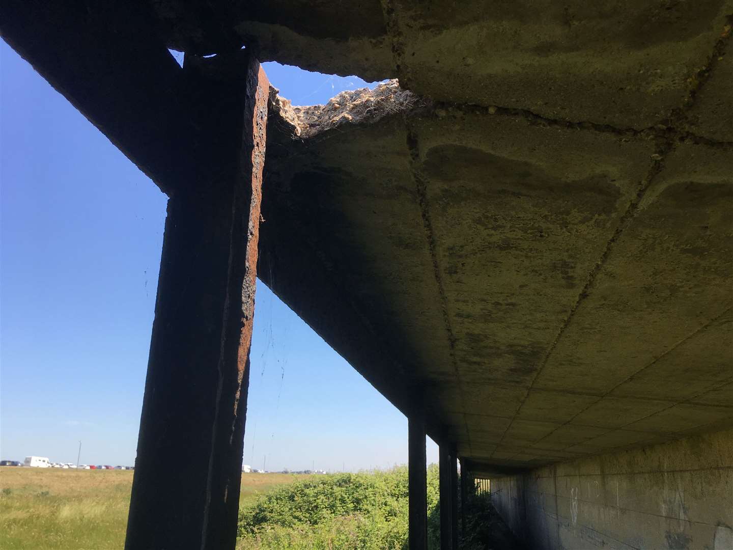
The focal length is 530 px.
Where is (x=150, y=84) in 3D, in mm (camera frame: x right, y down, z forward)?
(-596, -527, 1463)

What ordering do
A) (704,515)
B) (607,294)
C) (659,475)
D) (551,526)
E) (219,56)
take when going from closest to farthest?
1. (219,56)
2. (607,294)
3. (704,515)
4. (659,475)
5. (551,526)

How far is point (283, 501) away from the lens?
2753 centimetres

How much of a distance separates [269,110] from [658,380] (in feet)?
14.1

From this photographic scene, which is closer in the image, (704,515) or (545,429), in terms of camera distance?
(704,515)

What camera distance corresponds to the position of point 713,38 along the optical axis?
53.6 inches

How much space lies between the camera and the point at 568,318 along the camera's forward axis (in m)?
3.46

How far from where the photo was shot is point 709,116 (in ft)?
5.38

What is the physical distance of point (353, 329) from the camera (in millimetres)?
3773

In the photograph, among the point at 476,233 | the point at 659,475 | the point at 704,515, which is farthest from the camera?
the point at 659,475

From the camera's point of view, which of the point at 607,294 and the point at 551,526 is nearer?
the point at 607,294

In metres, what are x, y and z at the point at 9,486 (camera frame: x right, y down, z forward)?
(-29.12, 17.23, 43.22)

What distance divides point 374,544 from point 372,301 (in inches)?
547

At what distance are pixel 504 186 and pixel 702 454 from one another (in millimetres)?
6899

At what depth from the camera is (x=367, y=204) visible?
2326 millimetres

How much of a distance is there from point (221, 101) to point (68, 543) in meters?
25.0

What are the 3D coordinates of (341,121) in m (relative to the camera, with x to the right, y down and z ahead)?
(-0.09, -0.54, 1.86)

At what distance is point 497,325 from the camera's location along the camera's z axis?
372 cm

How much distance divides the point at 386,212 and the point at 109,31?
4.30 ft

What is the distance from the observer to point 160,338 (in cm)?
136

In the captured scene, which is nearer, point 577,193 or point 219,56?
point 219,56

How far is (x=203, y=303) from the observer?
1.35 meters

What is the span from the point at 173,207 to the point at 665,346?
356cm
